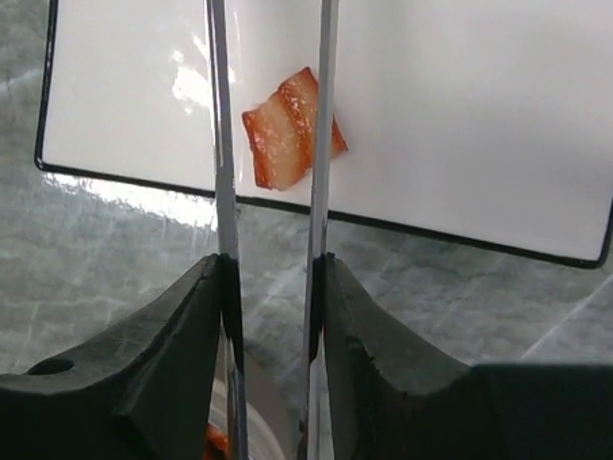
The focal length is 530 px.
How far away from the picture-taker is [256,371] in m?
0.236

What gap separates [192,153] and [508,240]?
0.398 feet

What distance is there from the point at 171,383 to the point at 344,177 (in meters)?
0.134

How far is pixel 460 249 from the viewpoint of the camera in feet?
0.731

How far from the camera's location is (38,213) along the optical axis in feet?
0.737

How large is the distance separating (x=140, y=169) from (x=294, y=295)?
0.084 metres

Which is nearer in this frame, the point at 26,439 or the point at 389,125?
the point at 26,439

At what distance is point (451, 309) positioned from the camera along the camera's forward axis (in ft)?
0.756

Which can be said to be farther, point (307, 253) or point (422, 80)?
point (307, 253)

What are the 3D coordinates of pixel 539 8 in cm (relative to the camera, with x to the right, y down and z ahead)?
(8.1, -7.7, 18.2)

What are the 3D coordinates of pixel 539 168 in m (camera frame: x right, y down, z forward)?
(0.084, -0.022, 0.193)

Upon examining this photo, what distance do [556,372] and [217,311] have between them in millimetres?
91

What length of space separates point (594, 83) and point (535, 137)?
2.7 centimetres

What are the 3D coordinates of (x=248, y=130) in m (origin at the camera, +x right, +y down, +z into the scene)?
(-0.021, -0.036, 0.191)

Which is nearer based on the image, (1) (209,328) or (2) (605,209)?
(1) (209,328)

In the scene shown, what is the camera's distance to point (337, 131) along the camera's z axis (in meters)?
0.192

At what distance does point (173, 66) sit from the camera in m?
0.191

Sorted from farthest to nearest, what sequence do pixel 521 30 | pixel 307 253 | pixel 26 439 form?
pixel 307 253 > pixel 521 30 > pixel 26 439

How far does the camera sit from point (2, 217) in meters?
0.226

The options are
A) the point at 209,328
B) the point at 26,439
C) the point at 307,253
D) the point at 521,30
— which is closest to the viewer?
the point at 26,439

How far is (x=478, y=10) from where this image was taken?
0.184 metres

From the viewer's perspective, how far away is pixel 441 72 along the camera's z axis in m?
0.190
